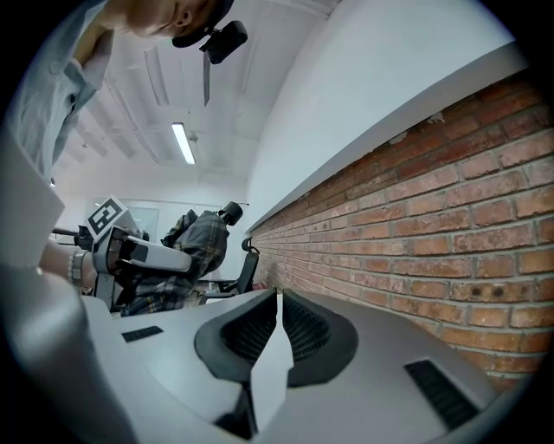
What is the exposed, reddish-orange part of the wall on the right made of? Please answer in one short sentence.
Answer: It is made of bricks.
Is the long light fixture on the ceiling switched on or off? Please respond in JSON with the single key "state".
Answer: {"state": "on"}
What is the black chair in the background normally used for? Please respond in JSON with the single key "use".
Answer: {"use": "sitting"}
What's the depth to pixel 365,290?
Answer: 41.3 cm
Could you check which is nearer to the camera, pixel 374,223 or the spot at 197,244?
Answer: The spot at 197,244
